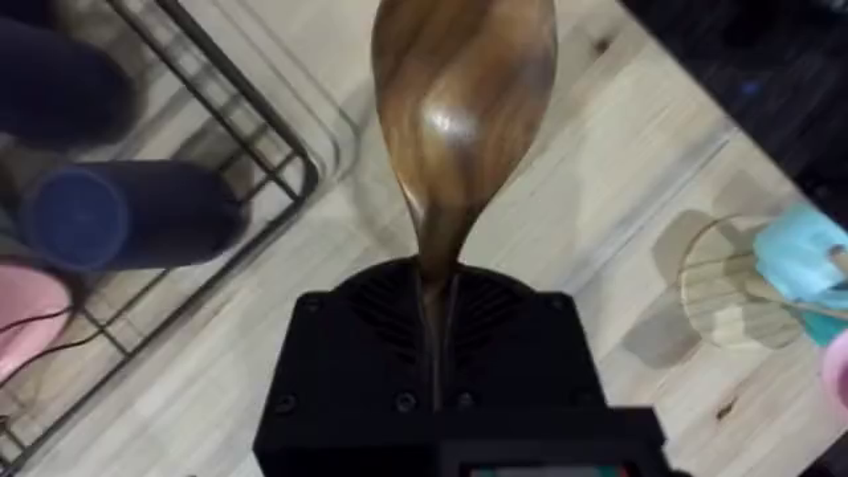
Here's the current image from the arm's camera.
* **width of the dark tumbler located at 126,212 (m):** 0.056
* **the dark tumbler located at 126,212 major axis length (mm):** 121
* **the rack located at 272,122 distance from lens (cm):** 25.6
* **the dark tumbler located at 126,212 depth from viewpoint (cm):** 23.1
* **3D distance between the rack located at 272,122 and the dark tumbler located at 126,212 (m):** 0.082
